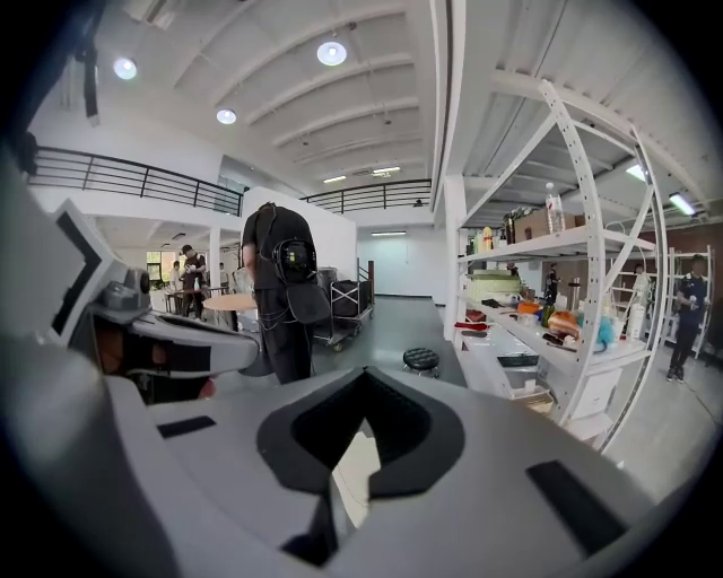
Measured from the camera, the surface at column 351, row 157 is 18.3 ft away.
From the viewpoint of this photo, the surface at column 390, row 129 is 13.4 ft away.
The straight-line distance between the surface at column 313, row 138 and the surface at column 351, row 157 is 5.3 ft.
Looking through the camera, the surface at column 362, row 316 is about 9.3 ft away.
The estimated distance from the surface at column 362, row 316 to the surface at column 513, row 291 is 7.0 ft.
